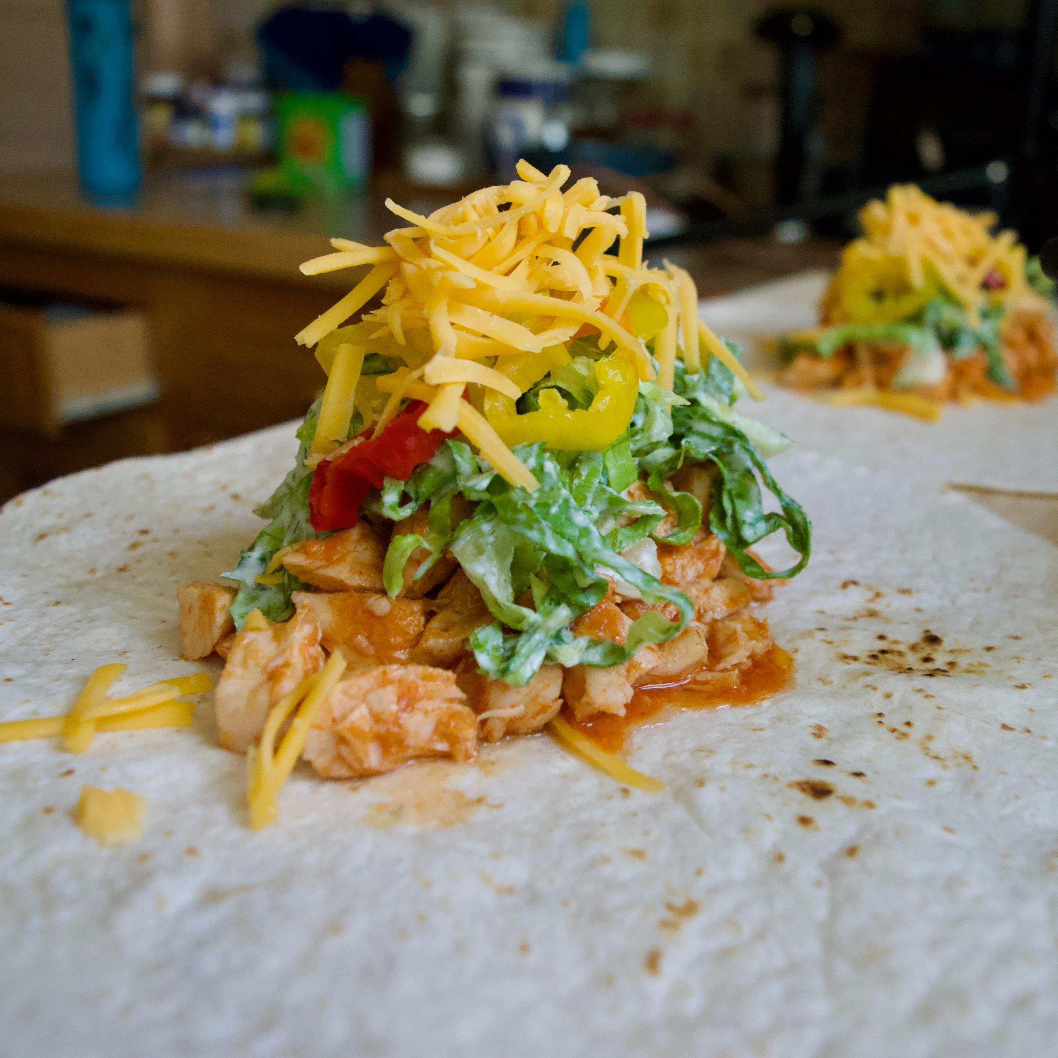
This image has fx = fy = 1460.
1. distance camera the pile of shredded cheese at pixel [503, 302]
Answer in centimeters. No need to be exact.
Approximately 29 centimeters.
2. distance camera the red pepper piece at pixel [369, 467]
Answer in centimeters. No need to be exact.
Approximately 29 centimeters.
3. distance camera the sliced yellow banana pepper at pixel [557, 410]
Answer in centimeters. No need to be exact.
Approximately 29 centimeters.
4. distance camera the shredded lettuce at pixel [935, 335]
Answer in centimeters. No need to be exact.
Approximately 52 centimeters.
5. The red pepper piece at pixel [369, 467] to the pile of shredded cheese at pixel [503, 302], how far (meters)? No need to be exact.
Approximately 0.04 meters.
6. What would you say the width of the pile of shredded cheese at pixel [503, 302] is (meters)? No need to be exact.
Approximately 0.08 meters.
